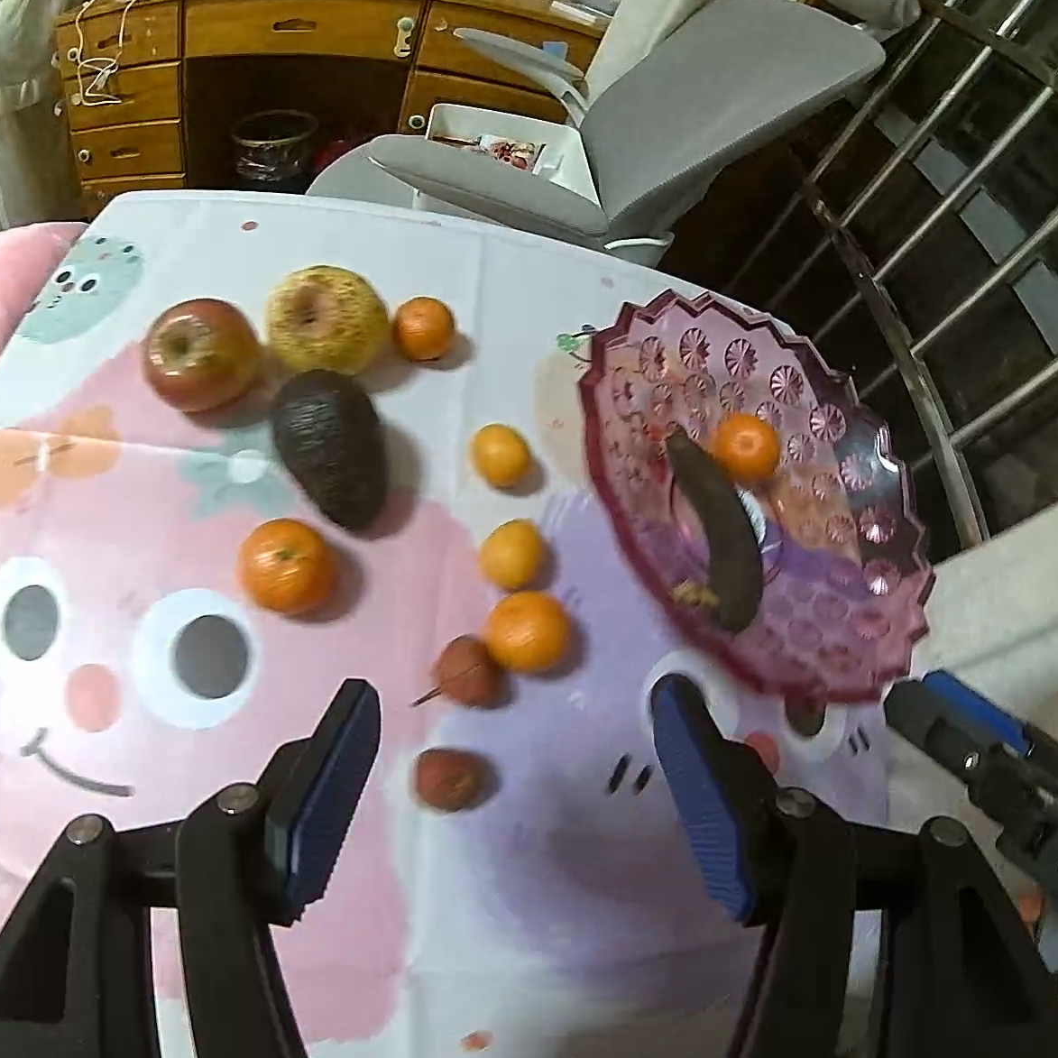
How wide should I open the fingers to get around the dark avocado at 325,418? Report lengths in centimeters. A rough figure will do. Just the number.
5
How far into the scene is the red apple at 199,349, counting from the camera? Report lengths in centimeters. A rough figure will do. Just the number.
24
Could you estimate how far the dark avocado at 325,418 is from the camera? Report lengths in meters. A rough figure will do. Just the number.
0.24
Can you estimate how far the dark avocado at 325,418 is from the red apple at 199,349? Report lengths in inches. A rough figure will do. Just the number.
3
